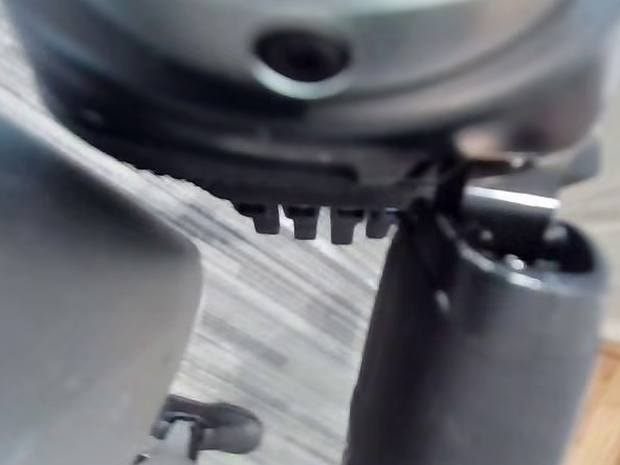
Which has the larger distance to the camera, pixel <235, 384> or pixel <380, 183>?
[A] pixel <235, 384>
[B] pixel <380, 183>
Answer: A
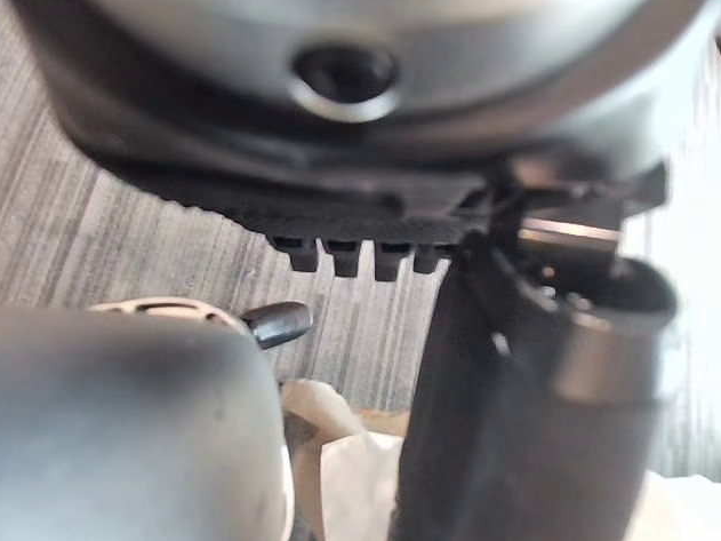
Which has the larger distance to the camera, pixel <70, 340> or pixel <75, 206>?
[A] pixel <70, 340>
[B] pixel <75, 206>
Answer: B
